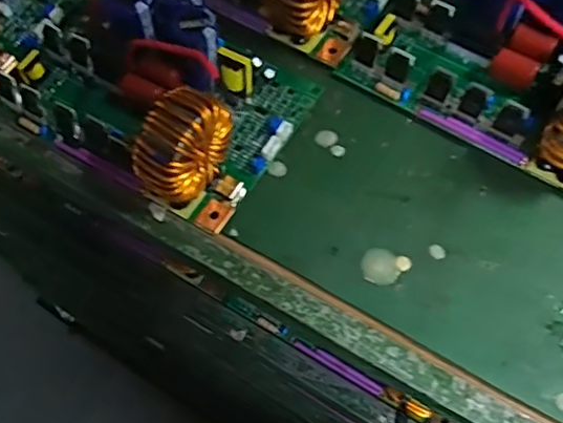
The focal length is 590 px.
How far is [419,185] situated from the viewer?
1.316 feet

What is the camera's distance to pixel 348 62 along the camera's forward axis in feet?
1.446

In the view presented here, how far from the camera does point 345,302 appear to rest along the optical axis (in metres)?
0.353

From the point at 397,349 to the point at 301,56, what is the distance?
0.226 m

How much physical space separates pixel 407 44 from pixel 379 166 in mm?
103

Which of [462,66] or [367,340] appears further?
[462,66]

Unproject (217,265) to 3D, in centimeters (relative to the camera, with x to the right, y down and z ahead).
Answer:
(-3.9, 3.3, 35.7)

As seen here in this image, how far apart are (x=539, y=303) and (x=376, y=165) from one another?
0.130 metres

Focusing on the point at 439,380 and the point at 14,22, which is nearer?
the point at 439,380

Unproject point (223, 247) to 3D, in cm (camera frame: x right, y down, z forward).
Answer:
(-3.6, 2.3, 36.5)

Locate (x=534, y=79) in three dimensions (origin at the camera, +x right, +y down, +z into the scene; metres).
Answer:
(0.162, -0.083, 0.419)

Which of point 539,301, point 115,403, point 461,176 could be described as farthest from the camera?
point 115,403

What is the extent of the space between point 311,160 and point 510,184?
12.6 centimetres

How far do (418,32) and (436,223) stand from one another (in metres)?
0.148

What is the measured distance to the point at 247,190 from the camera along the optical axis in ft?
1.274

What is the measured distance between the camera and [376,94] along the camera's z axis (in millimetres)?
429

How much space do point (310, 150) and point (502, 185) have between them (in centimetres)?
12.4

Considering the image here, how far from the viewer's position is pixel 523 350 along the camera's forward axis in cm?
34.9

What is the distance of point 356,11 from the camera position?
46.8 centimetres

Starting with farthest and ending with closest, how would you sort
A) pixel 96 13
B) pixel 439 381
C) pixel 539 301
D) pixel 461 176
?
pixel 96 13 → pixel 461 176 → pixel 539 301 → pixel 439 381

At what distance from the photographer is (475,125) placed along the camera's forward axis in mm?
415

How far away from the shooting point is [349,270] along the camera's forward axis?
1.207 feet

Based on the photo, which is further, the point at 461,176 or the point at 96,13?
the point at 96,13
